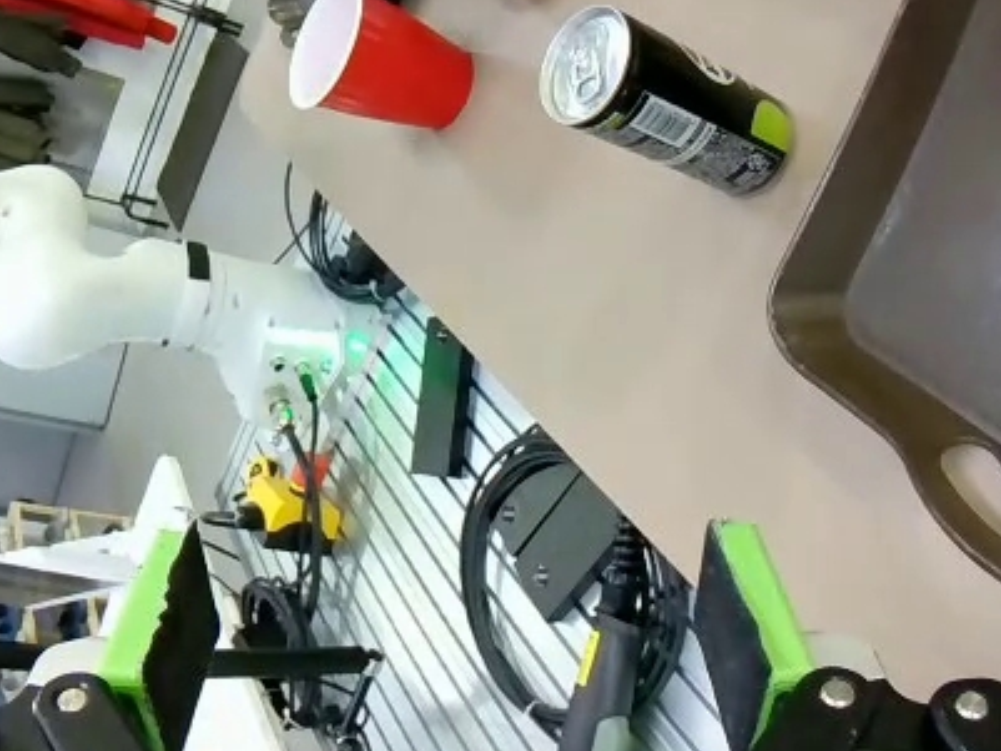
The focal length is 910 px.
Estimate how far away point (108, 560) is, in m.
1.00
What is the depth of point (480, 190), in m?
0.60
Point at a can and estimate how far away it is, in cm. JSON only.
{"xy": [617, 78], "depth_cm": 33.8}
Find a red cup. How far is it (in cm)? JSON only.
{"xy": [368, 58], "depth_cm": 56.6}
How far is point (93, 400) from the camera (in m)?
3.90
